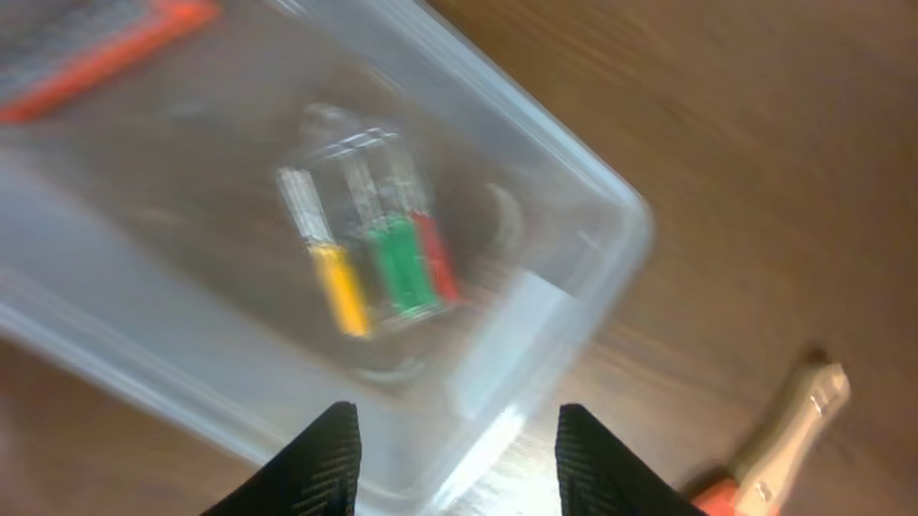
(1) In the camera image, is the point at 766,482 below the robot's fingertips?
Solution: Yes.
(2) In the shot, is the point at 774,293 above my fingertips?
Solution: Yes.
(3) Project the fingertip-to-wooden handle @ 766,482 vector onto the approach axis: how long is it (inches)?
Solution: 6.6
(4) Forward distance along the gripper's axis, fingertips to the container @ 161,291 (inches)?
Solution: 6.5
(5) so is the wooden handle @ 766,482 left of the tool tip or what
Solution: No.
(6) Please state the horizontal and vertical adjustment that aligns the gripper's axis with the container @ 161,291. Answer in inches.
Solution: left by 6.8 and down by 2.4
